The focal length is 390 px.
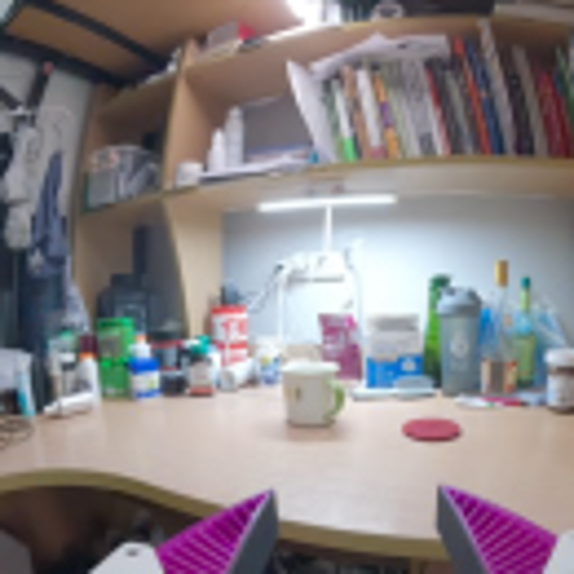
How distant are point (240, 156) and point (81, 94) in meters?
0.612

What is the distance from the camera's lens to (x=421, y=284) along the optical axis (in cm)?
100.3

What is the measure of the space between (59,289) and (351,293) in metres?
0.816

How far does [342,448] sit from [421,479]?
0.455 feet

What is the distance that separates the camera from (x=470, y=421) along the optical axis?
546 millimetres

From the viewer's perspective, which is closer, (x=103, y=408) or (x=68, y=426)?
(x=68, y=426)

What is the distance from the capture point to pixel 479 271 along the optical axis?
0.939 meters

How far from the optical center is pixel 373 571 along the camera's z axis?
996mm

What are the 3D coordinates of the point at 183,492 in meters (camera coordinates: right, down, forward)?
(-0.124, 0.220, 0.376)

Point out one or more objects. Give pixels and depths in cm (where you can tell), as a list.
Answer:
- bookshelf (412, 152): 69.5 cm
- lamp strip (324, 205)
- books (456, 94): 65.3 cm
- white mug (311, 395): 58.8 cm

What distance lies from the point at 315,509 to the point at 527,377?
1.919 feet

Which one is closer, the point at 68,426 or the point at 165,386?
the point at 68,426

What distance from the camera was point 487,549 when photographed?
8.3 cm

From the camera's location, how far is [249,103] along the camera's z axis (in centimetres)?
108.3

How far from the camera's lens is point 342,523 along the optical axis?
30.4 centimetres

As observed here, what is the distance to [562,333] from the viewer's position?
0.649 m

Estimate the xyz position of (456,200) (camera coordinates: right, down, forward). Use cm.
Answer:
(44.8, -24.6, 96.1)

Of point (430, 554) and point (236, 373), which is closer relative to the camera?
point (430, 554)
